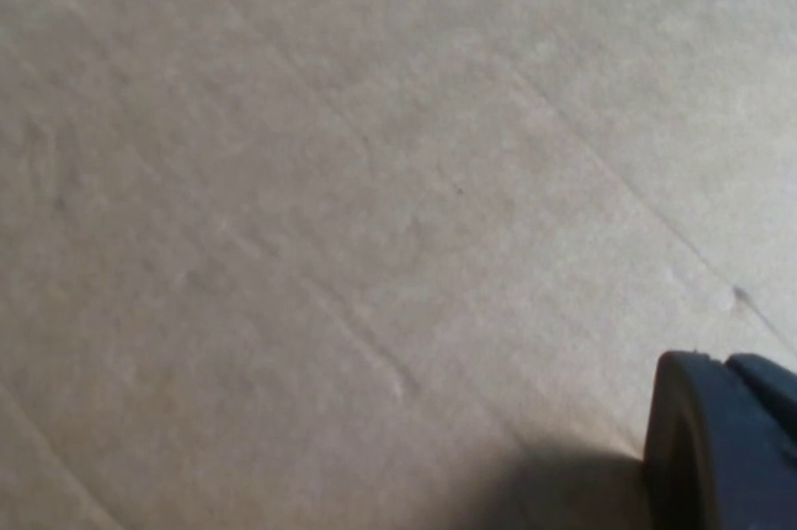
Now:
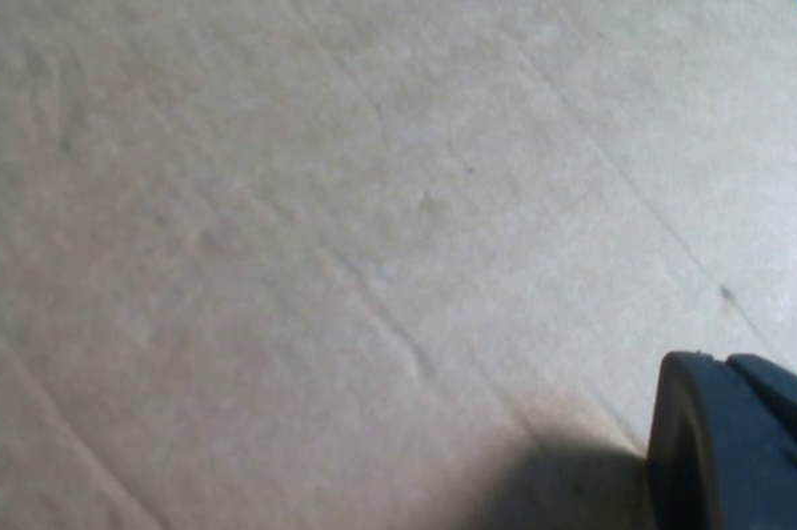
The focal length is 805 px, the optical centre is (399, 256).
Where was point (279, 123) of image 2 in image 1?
[265, 163]
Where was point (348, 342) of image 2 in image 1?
[332, 366]
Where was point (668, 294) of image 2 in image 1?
[674, 300]
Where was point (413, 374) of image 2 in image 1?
[399, 394]
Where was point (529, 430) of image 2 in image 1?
[520, 441]
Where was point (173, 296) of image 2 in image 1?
[161, 333]
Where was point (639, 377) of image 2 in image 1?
[641, 385]
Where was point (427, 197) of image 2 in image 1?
[414, 222]
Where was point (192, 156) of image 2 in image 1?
[180, 202]
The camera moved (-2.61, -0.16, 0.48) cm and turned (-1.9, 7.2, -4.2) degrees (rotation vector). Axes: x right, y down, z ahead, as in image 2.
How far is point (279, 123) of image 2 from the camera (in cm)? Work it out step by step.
Match in image 1: (265, 163)
Lens distortion: small
With the camera's turn undone = (265, 163) rotated by (1.9, -7.2, 4.2) degrees = (166, 119)
Shift in x = 166 - 279 = -113 px
Pixels from centre = 166 - 399 = -233 px
Depth = (focal length * move right - pixels from centre * move ahead) / shift = (805 * (-2.61) - (-233) * 0.48) / (-113) = (-2101.05 - (-111.84)) / (-113) = -1989.21 / (-113) = 17.6 cm
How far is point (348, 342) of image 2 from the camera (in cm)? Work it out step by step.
Match in image 1: (332, 366)
Lens distortion: small
With the camera's turn undone = (332, 366) rotated by (1.9, -7.2, 4.2) degrees = (222, 332)
Shift in x = 222 - 348 = -126 px
Pixels from centre = 222 - 399 = -177 px
Depth = (focal length * move right - pixels from centre * move ahead) / shift = (805 * (-2.61) - (-177) * 0.48) / (-126) = (-2101.05 - (-84.96)) / (-126) = -2016.09 / (-126) = 16.0 cm
